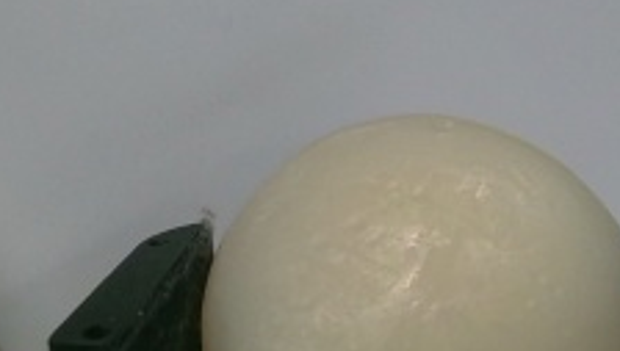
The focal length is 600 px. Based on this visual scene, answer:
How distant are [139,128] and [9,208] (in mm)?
49

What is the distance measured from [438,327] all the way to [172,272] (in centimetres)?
3.6

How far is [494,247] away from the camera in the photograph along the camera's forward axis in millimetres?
74

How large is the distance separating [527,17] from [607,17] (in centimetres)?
3.3

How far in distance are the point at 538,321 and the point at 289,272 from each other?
0.105 feet

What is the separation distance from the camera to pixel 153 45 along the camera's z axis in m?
0.24

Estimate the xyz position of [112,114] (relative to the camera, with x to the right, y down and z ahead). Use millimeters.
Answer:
(-69, -21, 219)

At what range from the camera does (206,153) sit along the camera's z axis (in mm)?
209

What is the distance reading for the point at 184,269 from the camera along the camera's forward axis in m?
0.08

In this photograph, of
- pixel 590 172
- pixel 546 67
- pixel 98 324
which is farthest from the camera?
pixel 546 67

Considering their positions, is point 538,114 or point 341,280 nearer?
point 341,280

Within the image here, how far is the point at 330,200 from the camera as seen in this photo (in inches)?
3.19

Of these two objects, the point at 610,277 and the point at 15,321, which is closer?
the point at 610,277

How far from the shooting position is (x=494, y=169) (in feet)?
0.26

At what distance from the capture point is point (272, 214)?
0.279 feet

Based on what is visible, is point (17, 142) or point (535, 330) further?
point (17, 142)

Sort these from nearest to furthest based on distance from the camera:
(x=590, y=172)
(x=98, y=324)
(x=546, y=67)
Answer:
1. (x=98, y=324)
2. (x=590, y=172)
3. (x=546, y=67)

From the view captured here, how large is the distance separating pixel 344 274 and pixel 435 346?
0.01m

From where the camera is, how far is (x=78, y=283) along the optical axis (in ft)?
0.60

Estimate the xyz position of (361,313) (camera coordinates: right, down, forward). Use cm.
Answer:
(0.6, 1.7, 7.2)

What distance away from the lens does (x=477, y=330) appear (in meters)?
0.07

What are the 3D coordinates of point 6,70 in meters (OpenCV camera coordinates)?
(-0.110, -0.038, 0.230)

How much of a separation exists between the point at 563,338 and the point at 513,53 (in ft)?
0.59
